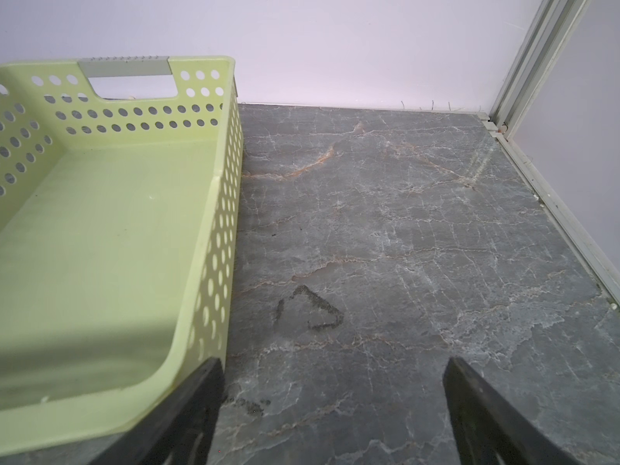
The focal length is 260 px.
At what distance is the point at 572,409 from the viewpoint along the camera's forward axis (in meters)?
0.144

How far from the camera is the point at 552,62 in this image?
1.008 feet

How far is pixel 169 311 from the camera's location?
0.627ft

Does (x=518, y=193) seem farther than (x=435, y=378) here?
Yes

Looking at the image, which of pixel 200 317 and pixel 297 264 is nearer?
pixel 200 317

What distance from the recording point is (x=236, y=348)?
0.177 meters

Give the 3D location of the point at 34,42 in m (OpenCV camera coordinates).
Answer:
(-0.381, -0.248, 0.391)

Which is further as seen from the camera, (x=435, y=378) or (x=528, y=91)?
(x=528, y=91)

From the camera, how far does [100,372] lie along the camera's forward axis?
6.71 inches

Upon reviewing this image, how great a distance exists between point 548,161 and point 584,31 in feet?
0.456

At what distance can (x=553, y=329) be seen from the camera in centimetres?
17.2

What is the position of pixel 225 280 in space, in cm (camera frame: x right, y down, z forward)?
(-5.2, 2.8, 16.9)

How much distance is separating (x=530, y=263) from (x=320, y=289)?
17.8 cm

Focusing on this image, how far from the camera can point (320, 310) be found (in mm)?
189

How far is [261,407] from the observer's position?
0.156m

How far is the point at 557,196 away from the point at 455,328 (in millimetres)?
258

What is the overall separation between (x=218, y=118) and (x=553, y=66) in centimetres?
42.8

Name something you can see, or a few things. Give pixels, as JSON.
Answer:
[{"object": "pale green perforated basket", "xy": [226, 193]}]
